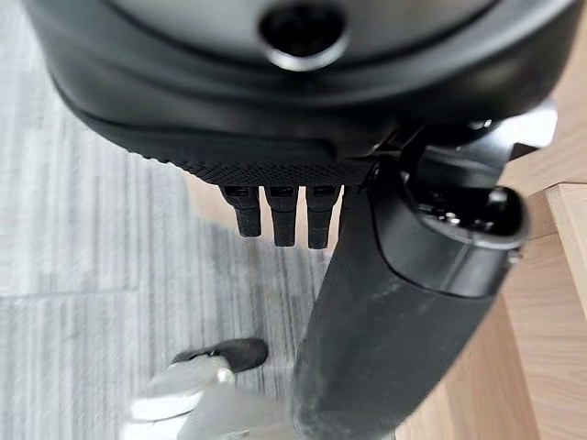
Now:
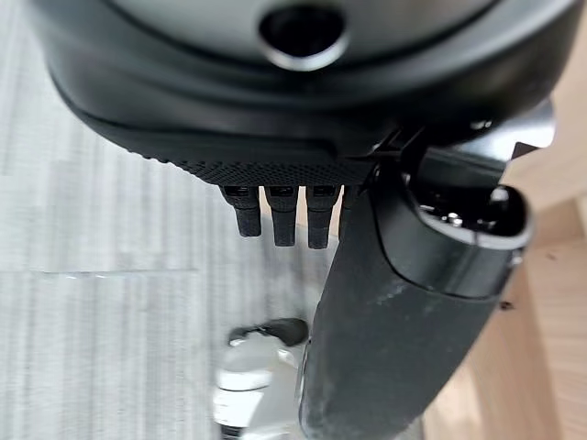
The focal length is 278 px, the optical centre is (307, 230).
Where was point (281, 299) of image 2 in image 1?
[235, 316]
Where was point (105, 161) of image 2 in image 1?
[24, 171]
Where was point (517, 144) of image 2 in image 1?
on the gripper
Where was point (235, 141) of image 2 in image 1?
on the gripper
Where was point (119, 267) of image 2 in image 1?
[40, 289]
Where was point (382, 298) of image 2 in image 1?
on the gripper
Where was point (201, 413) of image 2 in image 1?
out of view
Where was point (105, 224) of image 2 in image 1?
[24, 240]
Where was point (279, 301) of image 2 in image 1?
[233, 318]
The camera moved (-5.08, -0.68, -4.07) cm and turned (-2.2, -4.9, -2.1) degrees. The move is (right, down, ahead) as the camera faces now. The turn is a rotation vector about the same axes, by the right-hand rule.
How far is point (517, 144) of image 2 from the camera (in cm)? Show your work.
In image 1: it moves with the camera, so can't triangulate
Depth ~ 5.3 cm
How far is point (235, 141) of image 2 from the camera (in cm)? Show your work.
In image 1: it moves with the camera, so can't triangulate
Depth ~ 6.2 cm
